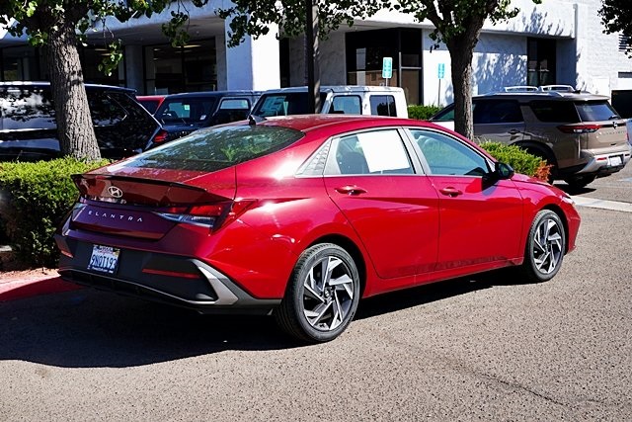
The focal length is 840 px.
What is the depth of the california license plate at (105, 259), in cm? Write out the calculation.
Endpoints: (90, 255), (118, 261)
Actual span ≈ 17.2 cm
Apparent span = sqrt((118 - 90)^2 + (261 - 255)^2) = 29 px
Distance from the camera = focal length * actual span / apparent span = 840 * 17.2 / 29 = 498.2 cm
